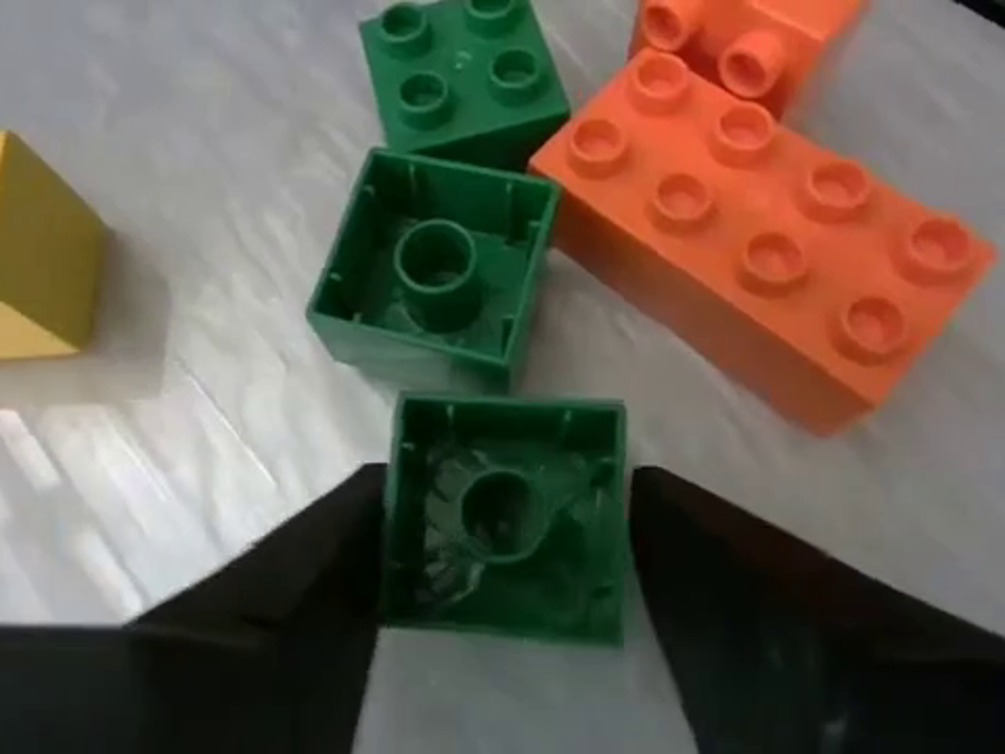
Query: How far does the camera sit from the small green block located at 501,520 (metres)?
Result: About 0.097 metres.
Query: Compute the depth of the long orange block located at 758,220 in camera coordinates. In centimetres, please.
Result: About 10.0 centimetres from the camera.
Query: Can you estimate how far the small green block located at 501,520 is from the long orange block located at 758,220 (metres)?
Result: About 0.058 metres.
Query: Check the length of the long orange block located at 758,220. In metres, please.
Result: Maybe 0.059 metres.
